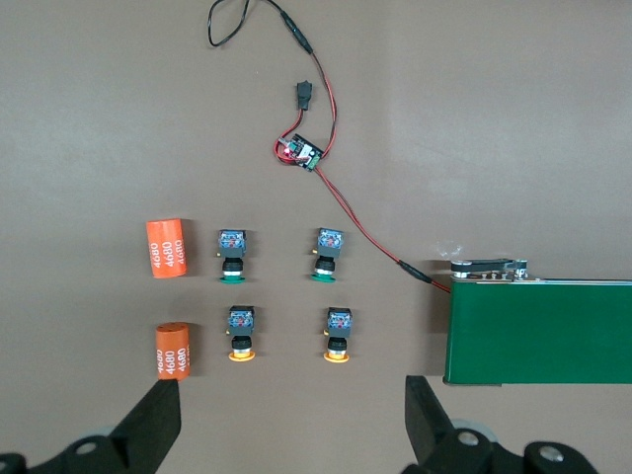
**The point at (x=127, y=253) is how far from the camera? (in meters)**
0.573 m.

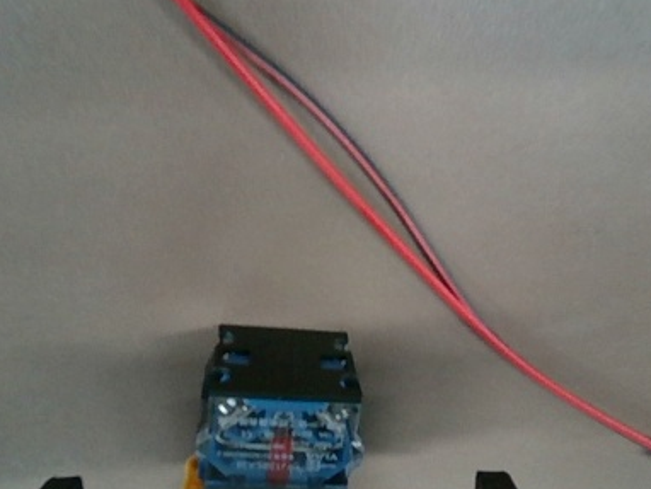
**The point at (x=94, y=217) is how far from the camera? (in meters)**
0.148 m.

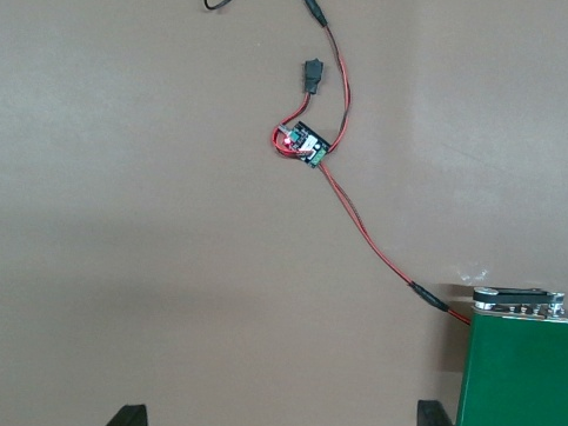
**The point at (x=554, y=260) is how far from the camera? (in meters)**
0.560 m.

